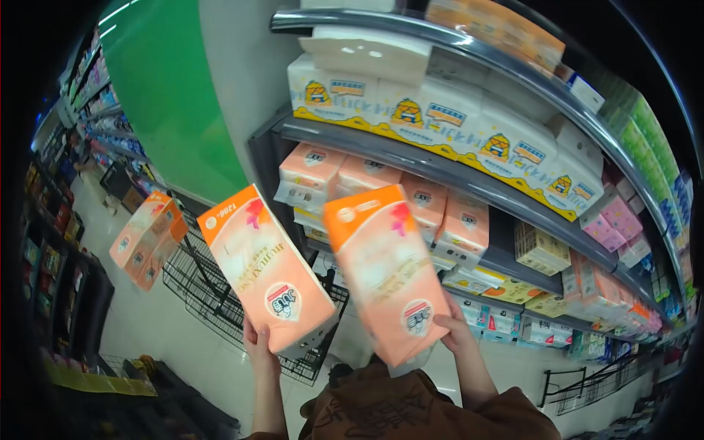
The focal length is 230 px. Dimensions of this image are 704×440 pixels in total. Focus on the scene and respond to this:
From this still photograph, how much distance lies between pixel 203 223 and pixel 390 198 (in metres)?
0.38

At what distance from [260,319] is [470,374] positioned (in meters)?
0.43

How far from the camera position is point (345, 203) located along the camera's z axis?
395 mm

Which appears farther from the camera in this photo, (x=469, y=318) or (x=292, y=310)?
(x=469, y=318)

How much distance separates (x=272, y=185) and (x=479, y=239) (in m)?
0.67

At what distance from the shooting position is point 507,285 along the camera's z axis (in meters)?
0.87

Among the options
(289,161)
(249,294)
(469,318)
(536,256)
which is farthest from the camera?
(469,318)

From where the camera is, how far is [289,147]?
58.5 centimetres

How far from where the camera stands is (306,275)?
407mm

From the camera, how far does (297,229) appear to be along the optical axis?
3.268 feet

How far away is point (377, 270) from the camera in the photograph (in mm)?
379

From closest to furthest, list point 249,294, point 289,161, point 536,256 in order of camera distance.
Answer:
point 249,294
point 289,161
point 536,256

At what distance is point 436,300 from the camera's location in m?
0.40

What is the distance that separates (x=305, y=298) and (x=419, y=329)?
0.718 feet

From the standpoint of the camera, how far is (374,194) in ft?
1.35

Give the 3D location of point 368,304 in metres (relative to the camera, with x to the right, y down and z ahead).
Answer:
(0.008, 0.116, 0.370)

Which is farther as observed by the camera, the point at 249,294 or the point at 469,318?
the point at 469,318

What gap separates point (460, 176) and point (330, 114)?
340 millimetres

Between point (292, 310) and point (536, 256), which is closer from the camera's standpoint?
point (292, 310)

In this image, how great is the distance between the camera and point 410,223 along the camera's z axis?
41.5 centimetres

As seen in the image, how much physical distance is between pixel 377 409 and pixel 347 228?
33.5 cm

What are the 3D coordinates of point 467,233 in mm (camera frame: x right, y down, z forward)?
(315, -10, 632)

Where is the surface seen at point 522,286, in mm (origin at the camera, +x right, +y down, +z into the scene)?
(762, 240, 862)
